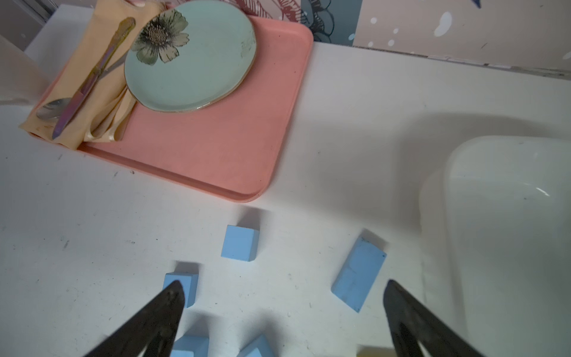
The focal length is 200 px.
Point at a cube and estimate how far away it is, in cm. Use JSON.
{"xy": [239, 242], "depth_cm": 20.3}
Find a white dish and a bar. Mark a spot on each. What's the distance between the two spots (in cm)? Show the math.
White dish: pixel (500, 216), depth ~ 21.5 cm
Bar: pixel (358, 272), depth ~ 19.8 cm
Offset across the image ~ 16.7 cm
Depth offset = 21.5 - 19.8 = 1.7 cm
Straight-line distance = sqrt(offset across the image**2 + depth offset**2) = sqrt(16.7**2 + 1.7**2) = 16.8 cm
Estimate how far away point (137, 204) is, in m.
0.256
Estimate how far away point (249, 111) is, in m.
0.279
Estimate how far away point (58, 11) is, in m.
0.389
